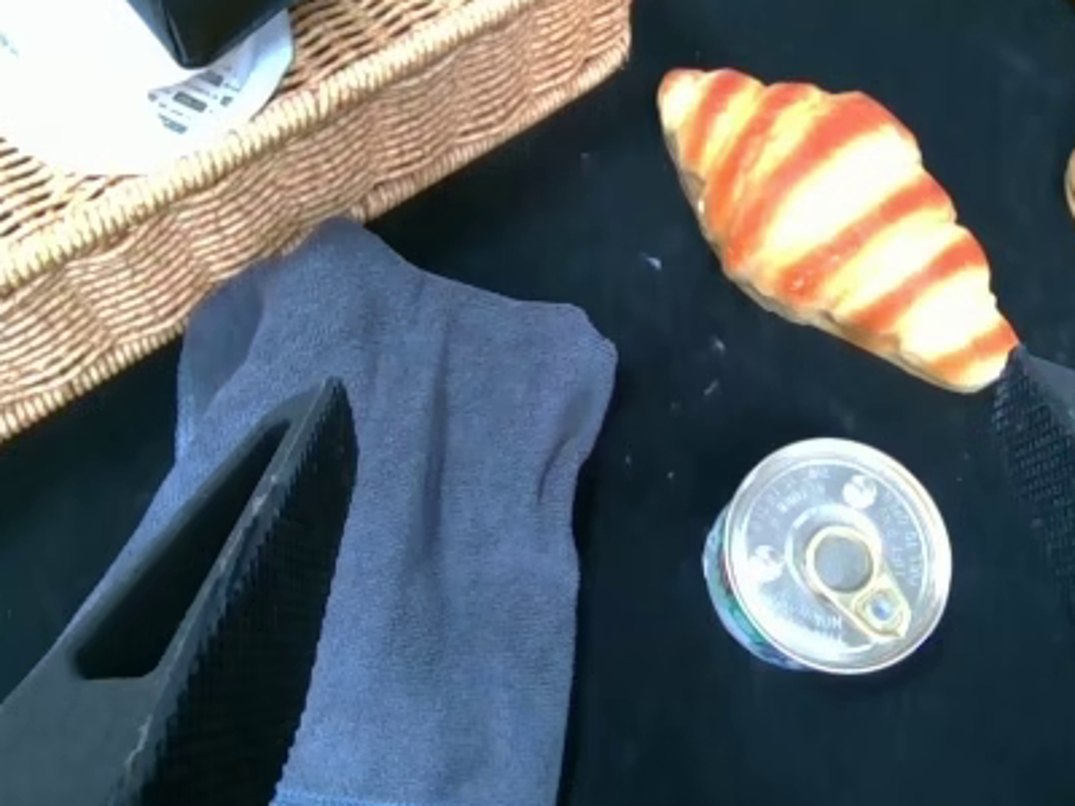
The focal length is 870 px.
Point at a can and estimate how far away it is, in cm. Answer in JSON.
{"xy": [826, 546], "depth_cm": 24.6}
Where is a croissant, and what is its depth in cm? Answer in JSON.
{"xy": [826, 213], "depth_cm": 27.7}
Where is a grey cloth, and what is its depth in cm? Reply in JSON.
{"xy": [415, 793], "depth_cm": 23.1}
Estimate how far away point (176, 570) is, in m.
0.08
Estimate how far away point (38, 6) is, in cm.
27.4
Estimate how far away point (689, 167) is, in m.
0.30
